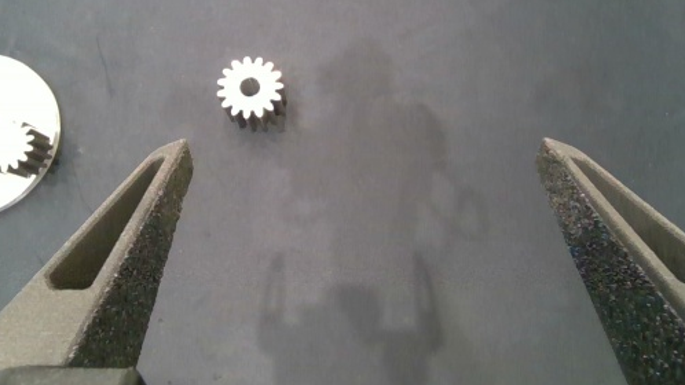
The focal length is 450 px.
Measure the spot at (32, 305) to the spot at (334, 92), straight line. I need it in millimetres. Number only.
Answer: 316
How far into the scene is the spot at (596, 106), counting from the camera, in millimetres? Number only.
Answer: 373
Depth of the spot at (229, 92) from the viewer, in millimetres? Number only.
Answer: 333
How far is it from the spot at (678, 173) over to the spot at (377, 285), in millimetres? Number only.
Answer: 256
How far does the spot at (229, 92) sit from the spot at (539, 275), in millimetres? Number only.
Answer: 274
